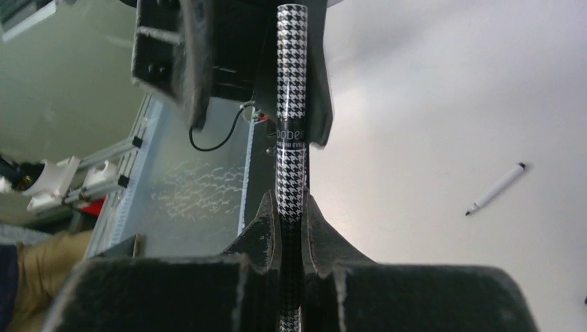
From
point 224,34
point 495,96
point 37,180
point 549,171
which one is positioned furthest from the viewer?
point 37,180

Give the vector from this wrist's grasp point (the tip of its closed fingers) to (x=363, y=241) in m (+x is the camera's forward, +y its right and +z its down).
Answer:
(0.247, 0.092, 0.083)

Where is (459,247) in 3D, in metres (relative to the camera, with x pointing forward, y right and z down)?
(0.339, 0.187, 0.094)

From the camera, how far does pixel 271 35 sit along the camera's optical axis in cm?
15.9

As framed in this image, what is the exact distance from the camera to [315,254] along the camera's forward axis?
7.8 centimetres

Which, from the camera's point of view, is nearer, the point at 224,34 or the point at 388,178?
the point at 224,34

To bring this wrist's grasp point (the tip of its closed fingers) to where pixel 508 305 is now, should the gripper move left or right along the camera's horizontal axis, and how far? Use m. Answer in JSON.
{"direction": "right", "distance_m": 0.025}

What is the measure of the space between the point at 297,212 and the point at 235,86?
0.09m

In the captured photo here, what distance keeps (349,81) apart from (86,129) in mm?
1642

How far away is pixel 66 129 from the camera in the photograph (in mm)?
1585

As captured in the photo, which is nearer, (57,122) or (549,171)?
(549,171)

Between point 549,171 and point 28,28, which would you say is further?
point 28,28

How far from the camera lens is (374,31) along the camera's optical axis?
1.915 ft

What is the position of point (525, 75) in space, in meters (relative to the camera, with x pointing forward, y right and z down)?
(0.397, 0.308, -0.122)

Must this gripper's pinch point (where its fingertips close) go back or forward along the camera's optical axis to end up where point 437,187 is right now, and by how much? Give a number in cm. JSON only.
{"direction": "forward", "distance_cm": 23.3}

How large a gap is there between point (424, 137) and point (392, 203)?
0.11 metres

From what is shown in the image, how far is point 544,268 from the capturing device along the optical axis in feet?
0.97

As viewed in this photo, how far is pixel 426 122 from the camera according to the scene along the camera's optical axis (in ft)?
1.43

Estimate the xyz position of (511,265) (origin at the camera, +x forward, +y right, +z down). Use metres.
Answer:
(0.308, 0.224, 0.104)

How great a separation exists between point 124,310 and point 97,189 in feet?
2.96

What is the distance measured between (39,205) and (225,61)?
0.98 metres

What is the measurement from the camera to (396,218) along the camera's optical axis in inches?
15.34

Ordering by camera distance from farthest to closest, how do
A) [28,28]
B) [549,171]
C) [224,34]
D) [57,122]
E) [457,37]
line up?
[57,122], [28,28], [457,37], [549,171], [224,34]

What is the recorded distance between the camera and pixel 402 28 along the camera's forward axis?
0.55 metres

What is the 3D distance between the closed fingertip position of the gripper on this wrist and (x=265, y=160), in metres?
0.41

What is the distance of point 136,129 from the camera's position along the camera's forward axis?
2.857 feet

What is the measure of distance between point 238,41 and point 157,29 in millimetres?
40
